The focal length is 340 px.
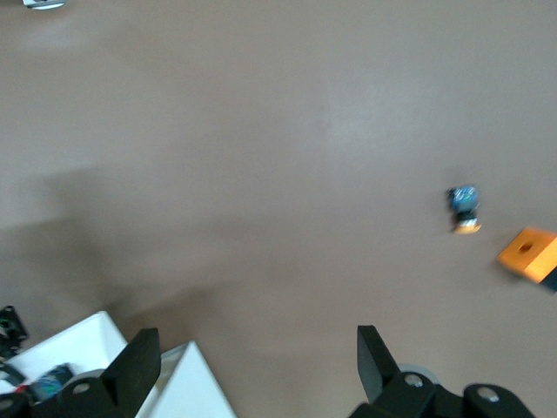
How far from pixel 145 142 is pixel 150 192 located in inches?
3.48

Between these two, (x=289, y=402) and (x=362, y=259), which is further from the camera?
(x=289, y=402)

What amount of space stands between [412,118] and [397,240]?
0.214m

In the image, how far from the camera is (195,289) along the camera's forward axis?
0.629 meters

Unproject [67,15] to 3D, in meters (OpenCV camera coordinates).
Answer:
(-0.363, -0.333, 0.569)

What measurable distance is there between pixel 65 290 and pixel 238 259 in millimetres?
338

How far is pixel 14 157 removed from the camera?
605 mm

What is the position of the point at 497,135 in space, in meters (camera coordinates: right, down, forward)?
(0.372, -0.129, 0.573)

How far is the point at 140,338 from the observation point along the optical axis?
0.136 m

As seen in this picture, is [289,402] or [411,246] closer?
[411,246]

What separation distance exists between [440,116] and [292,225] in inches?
12.43

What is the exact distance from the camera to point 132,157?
1.965ft

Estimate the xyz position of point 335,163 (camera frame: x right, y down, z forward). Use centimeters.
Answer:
(9.6, -8.2, 58.9)

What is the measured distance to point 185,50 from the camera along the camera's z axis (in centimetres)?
57.1

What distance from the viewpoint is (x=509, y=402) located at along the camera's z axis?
0.301ft

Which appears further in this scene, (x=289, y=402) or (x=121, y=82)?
(x=289, y=402)

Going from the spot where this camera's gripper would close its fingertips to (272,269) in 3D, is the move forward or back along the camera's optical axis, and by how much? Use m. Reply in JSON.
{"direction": "forward", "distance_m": 0.455}

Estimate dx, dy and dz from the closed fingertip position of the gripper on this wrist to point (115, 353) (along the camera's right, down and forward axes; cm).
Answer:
(-23.6, 15.3, 33.5)

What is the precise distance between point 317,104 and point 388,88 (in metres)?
0.123

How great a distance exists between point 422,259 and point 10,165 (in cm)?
76.8

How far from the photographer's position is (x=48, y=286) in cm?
63.6

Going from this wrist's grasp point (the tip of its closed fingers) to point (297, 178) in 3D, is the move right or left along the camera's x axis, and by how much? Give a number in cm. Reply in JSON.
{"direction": "right", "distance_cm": 4.0}

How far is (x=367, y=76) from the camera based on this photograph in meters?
0.567

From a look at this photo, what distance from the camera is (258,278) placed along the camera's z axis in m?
0.622

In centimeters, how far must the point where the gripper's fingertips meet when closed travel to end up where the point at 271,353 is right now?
52.4
